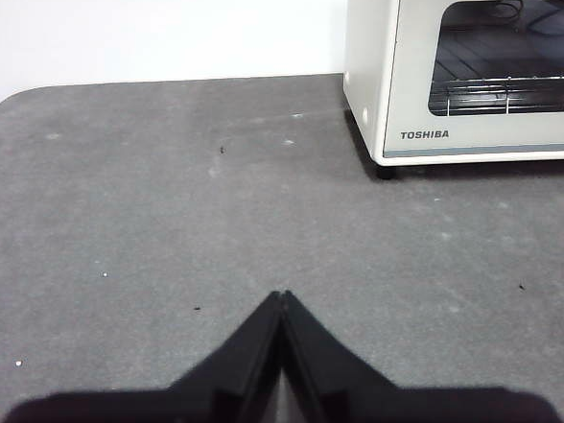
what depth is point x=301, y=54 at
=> about 69.5 centimeters
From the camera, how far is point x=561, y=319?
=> about 27.3 centimeters
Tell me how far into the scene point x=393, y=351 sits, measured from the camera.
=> about 25.7 centimeters
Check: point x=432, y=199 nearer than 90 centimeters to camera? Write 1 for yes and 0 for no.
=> 1
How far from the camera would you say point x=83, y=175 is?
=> about 45.0 centimeters
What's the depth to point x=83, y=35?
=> about 66.4 centimeters
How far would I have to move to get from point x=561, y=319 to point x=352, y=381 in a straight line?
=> about 25.4 centimeters
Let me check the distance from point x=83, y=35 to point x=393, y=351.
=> about 64.8 centimeters
